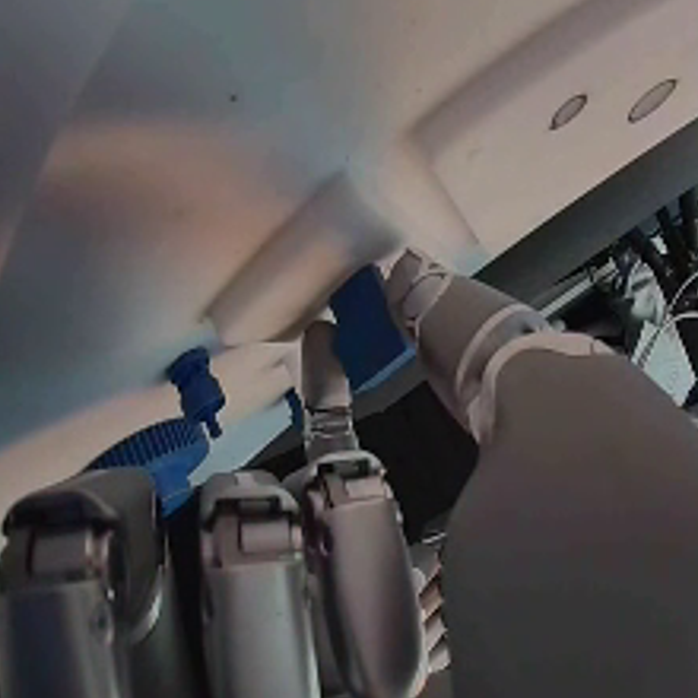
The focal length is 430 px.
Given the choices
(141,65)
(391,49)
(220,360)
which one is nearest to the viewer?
(141,65)

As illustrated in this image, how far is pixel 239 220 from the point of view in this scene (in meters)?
0.093

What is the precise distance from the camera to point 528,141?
11.3cm

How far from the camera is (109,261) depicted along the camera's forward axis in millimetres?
78

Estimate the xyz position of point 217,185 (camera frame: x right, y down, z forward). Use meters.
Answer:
(-0.026, -0.025, 0.081)

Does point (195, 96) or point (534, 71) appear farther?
point (534, 71)

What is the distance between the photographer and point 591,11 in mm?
80

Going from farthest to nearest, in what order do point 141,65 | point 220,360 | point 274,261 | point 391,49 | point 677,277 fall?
1. point 677,277
2. point 220,360
3. point 274,261
4. point 391,49
5. point 141,65

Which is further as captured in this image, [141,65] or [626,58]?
[626,58]

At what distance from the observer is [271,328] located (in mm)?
131

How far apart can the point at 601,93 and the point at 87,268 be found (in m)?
0.133

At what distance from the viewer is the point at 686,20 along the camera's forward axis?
84 millimetres

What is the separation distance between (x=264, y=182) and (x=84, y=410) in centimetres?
7.7

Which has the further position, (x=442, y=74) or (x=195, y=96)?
(x=442, y=74)

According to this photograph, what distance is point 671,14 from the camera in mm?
80

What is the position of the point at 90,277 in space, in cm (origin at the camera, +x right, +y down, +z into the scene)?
(-5.1, -1.2, 7.8)

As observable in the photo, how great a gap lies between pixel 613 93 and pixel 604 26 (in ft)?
0.115

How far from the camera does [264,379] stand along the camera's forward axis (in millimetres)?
194

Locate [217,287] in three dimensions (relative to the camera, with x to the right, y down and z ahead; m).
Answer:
(-0.034, -0.013, 0.111)

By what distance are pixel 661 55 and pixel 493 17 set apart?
67mm

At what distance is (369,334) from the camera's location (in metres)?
0.131

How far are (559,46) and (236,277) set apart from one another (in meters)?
0.091
